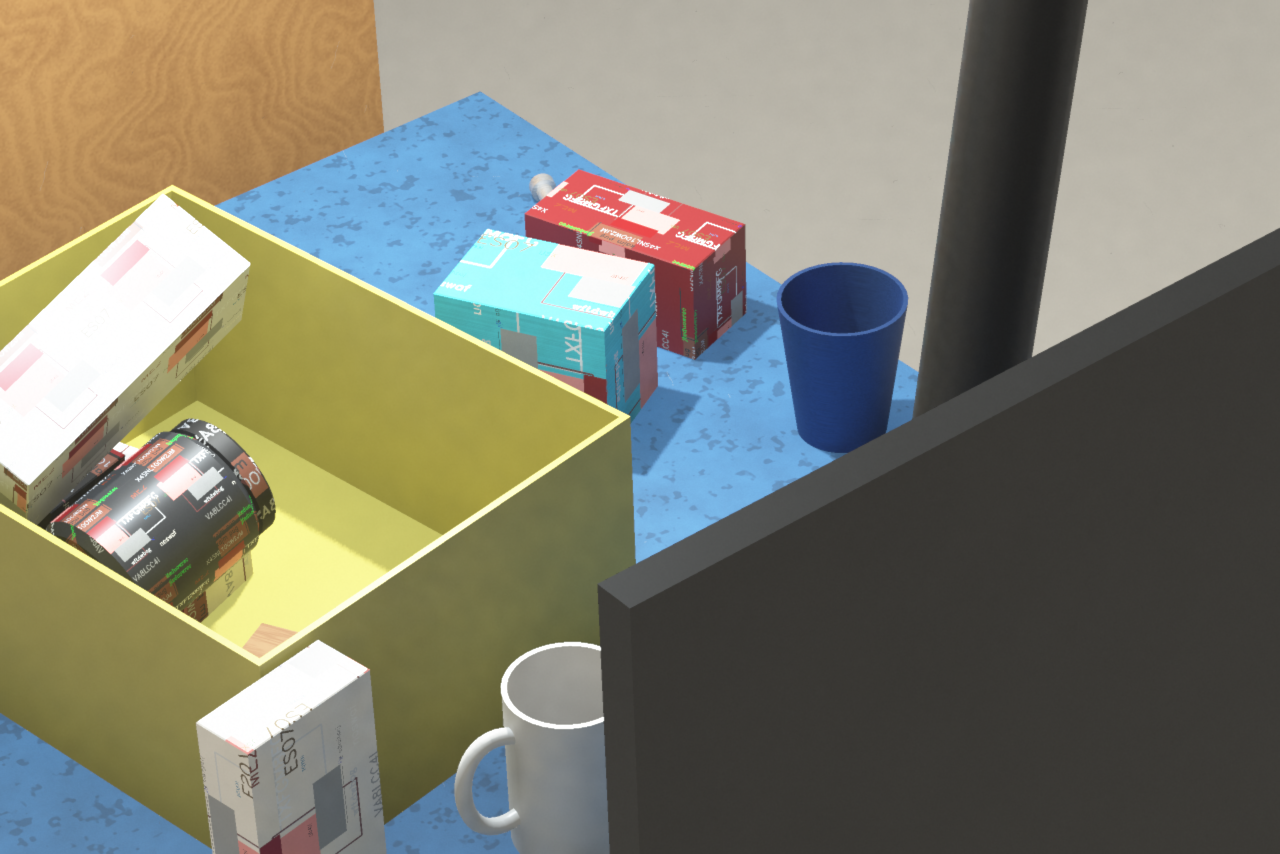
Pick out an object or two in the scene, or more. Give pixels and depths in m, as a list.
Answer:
- box [661, 239]: 2.555 m

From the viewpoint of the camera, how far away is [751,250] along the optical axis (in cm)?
439.9

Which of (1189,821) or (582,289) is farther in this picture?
(582,289)

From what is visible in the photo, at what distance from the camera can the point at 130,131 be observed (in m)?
2.865

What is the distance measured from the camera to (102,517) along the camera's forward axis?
86.63 inches

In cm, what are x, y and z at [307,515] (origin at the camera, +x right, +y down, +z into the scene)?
(-21.4, 5.7, 243.5)

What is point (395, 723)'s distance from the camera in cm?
216.7

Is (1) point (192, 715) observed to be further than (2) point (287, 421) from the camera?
No

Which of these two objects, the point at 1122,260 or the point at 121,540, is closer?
the point at 121,540

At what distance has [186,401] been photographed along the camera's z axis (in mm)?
2534

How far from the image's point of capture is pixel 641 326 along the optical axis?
97.98 inches

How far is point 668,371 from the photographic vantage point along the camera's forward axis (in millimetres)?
2558

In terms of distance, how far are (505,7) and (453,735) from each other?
275.8 centimetres

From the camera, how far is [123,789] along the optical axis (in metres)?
2.225

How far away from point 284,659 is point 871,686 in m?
0.574

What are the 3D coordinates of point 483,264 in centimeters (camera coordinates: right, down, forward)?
(-10.3, -10.7, 249.1)

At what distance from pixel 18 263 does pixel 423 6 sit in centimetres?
208.3

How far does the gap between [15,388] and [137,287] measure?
98mm
